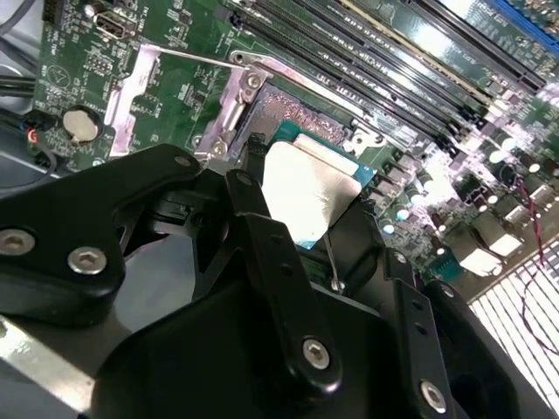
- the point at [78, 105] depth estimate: 20 cm
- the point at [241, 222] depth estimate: 9 cm
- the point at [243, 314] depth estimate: 7 cm
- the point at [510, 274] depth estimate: 22 cm
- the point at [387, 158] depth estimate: 22 cm
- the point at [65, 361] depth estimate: 6 cm
